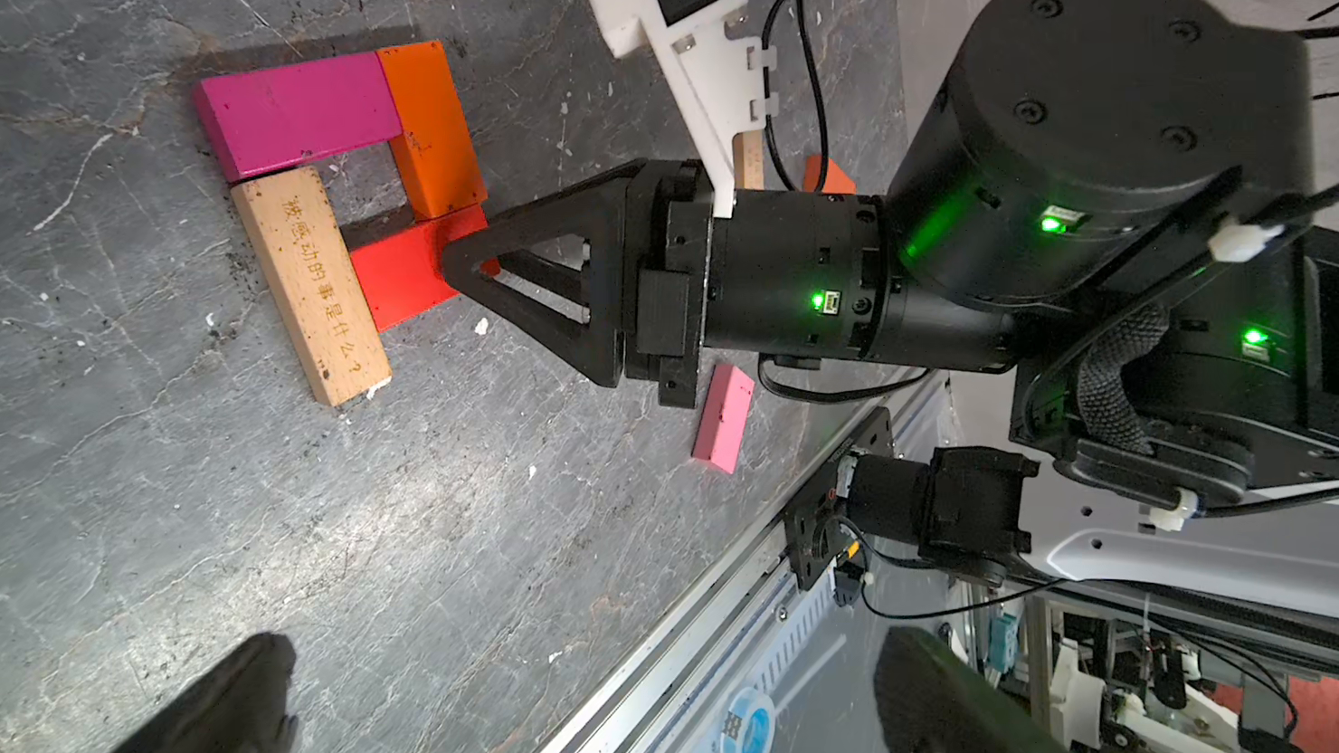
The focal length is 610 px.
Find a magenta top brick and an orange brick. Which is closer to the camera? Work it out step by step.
Magenta top brick: at (309, 111), depth ≈ 20.4 cm
Orange brick: at (436, 157), depth ≈ 23.7 cm
Compare the depths: 20.4 < 23.7
Closer: magenta top brick
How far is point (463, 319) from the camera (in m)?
0.27
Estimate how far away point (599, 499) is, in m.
0.33
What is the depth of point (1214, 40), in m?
0.13
